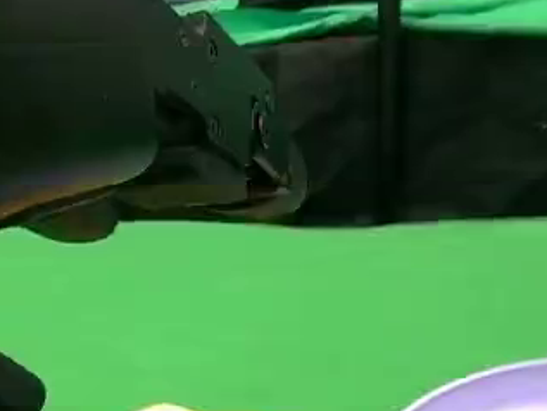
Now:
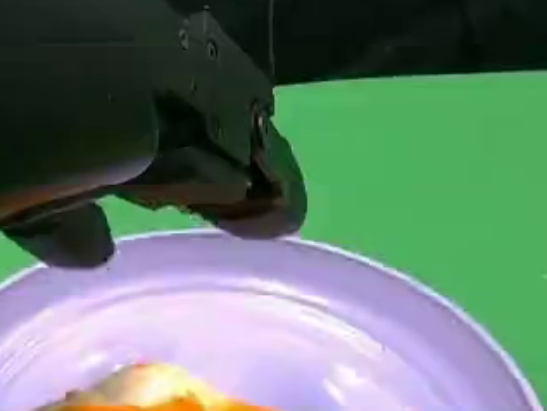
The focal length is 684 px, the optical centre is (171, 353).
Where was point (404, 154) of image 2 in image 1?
out of view
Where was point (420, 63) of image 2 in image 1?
out of view
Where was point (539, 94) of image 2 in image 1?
out of view
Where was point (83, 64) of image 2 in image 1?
on the gripper
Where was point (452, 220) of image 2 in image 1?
out of view
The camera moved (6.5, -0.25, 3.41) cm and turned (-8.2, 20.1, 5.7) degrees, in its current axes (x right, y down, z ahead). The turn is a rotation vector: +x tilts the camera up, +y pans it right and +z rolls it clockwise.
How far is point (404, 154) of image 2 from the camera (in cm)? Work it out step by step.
Match in image 1: out of view, so can't triangulate
Depth by eye ≈ 38.1 cm
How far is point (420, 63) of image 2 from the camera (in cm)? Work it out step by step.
Match in image 1: out of view, so can't triangulate
Depth by eye ≈ 72.8 cm
